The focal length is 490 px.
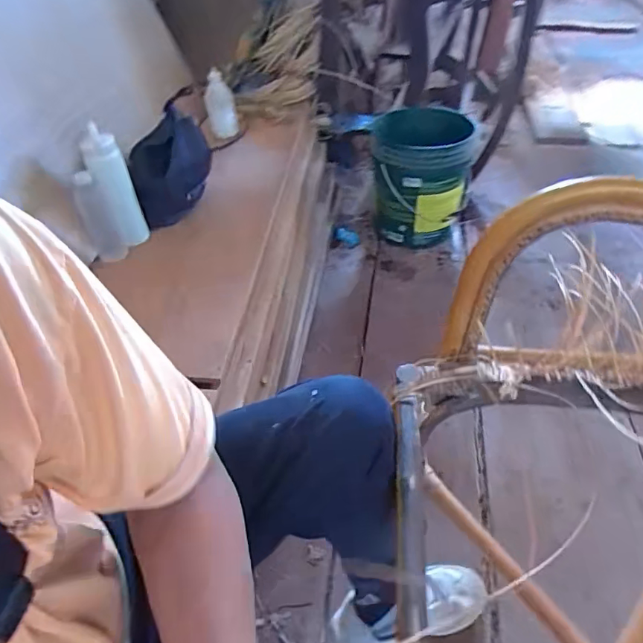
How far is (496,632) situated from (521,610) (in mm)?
51

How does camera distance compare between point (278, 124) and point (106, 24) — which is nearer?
point (106, 24)

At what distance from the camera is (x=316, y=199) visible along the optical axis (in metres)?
1.399

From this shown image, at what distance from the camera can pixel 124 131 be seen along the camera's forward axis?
1233 mm

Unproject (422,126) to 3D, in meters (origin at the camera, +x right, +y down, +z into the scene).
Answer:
(0.312, -0.603, 1.508)

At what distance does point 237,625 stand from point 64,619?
11.1 cm

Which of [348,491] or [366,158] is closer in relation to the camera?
[348,491]

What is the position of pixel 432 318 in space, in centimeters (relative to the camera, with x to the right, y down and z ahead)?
(30.5, -0.9, 133.6)

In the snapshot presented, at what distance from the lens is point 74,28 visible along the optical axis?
106.4 centimetres

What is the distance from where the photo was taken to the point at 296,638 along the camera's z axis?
30.88 inches

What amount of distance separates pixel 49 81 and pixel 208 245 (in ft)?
1.812

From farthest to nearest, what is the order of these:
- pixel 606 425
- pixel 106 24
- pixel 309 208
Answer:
pixel 309 208 > pixel 106 24 > pixel 606 425

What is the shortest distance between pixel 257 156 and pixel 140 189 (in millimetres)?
492

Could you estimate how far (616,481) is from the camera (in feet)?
3.028

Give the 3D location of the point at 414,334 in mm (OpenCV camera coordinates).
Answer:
(255, 36, 1342)

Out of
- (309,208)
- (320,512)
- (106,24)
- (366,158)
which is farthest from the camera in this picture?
(366,158)

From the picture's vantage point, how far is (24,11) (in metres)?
1.025

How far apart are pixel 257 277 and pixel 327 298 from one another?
467mm

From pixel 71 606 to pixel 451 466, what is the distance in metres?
0.931

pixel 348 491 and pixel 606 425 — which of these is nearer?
pixel 348 491

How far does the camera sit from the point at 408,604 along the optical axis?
457 mm

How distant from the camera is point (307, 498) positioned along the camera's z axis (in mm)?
526

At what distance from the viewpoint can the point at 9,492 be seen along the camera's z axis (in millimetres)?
232
